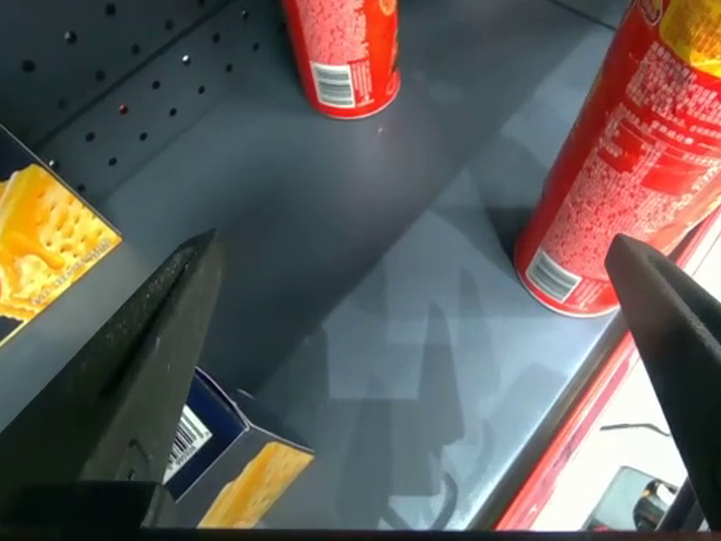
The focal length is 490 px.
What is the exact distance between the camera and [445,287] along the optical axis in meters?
0.273

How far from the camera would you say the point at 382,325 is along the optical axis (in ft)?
0.873

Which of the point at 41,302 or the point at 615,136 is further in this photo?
the point at 41,302

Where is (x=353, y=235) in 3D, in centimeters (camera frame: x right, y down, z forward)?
(-0.4, -2.1, 29.0)

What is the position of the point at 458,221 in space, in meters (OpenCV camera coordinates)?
(0.059, -0.029, 0.290)

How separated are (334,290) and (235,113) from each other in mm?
149

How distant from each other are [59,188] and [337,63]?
0.535ft

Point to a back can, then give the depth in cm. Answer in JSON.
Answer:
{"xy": [344, 54], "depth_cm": 27.1}

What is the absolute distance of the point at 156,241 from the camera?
303 millimetres

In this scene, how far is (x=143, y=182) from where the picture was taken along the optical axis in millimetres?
322

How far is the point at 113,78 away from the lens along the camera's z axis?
28.2 cm

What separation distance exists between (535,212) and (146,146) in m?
0.245

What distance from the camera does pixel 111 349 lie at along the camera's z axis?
0.084 metres

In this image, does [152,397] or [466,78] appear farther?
[466,78]

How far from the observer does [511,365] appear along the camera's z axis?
0.253 metres

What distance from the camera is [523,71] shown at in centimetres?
33.9

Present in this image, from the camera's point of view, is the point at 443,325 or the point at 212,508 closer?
the point at 212,508

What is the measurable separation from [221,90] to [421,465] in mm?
271
